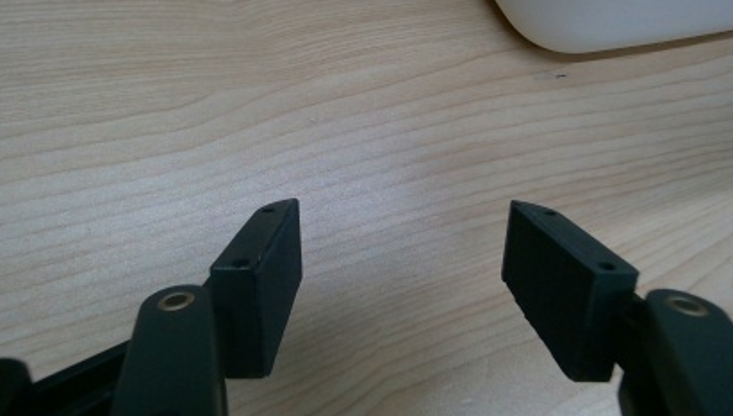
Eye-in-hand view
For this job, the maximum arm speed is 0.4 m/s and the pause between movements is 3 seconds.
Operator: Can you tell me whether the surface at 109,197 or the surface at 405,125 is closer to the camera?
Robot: I'd say the surface at 109,197.
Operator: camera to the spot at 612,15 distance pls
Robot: Around 6.3 inches.
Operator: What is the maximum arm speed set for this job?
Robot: 0.4 m/s
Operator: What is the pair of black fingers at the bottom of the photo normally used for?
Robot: They are normally used for grasping and holding objects.
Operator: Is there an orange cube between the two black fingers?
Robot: No, there is not.
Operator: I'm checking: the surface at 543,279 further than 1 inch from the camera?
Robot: yep
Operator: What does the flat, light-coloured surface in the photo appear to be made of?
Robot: It appears to be made of wood or a wood-effect laminate.
